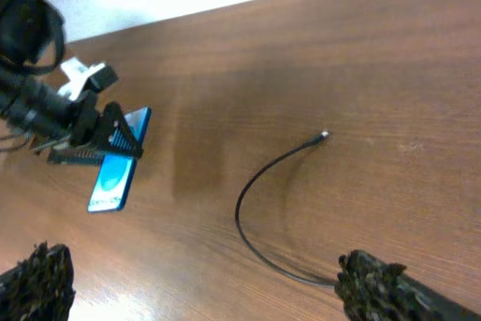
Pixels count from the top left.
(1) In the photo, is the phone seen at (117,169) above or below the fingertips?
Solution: In the photo, the phone seen at (117,169) is above the fingertips.
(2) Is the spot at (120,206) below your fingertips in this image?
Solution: No.
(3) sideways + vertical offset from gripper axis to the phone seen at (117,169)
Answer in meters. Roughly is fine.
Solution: Move 0.13 m left and 0.12 m down.
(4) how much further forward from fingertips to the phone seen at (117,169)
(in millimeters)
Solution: Close to 288 mm.
